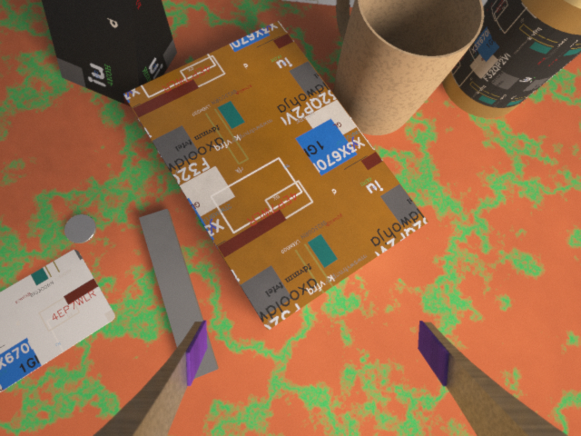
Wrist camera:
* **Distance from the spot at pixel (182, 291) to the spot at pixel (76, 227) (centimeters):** 8.4 cm
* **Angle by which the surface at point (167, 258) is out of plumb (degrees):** 90°
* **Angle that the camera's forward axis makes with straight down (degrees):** 16°
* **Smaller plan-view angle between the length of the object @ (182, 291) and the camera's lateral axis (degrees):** 69°
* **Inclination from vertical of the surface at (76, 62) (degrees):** 24°
